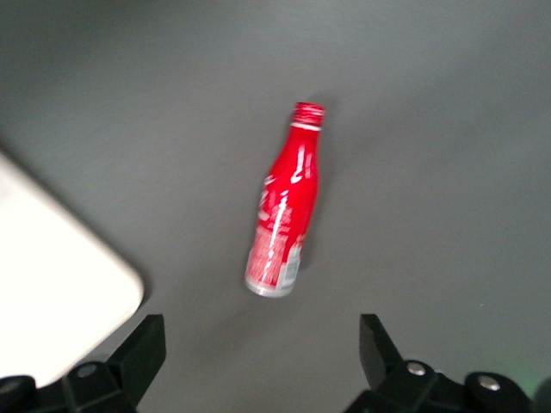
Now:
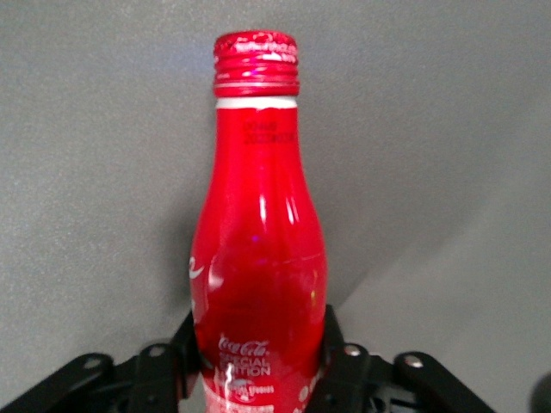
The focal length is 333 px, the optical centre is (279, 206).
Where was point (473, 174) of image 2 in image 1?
[395, 176]
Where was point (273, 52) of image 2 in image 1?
[315, 111]
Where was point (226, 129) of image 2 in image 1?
[293, 133]
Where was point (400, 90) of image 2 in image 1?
[366, 131]
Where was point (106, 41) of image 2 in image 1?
[254, 92]
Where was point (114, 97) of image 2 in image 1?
[251, 112]
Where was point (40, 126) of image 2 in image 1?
[222, 117]
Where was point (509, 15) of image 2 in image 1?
[420, 109]
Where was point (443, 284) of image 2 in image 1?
[374, 227]
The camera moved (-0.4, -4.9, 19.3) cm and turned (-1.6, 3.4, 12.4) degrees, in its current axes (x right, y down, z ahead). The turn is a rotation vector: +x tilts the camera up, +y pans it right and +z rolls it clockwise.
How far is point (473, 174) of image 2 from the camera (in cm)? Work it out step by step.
In image 1: (395, 176)
Lens distortion: small
With the camera's turn undone = (395, 176) rotated by (1.6, -3.4, -12.4) degrees = (364, 145)
Disparity in x = 364 - 473 = -109 px
Pixels from centre = 364 - 279 = 85 px
Depth = (focal length × move right - pixels from centre × move ahead) / disparity = (333 × (-0.4) - 85 × 19.3) / (-109) = (-133.2 - 1640.5) / (-109) = -1773.7 / (-109) = 16.3 cm
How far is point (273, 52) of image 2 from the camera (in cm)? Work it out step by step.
In image 1: (315, 111)
Lens distortion: small
With the camera's turn undone = (315, 111) rotated by (1.6, -3.4, -12.4) degrees = (273, 98)
Disparity in y = 98 - 52 = 46 px
Pixels from centre = 98 - 206 = -108 px
Depth = (focal length × move down - pixels from centre × move ahead) / disparity = (333 × (-4.9) - (-108) × 19.3) / 46 = (-1631.7 - (-2084.4)) / 46 = 452.7 / 46 = 9.8 cm
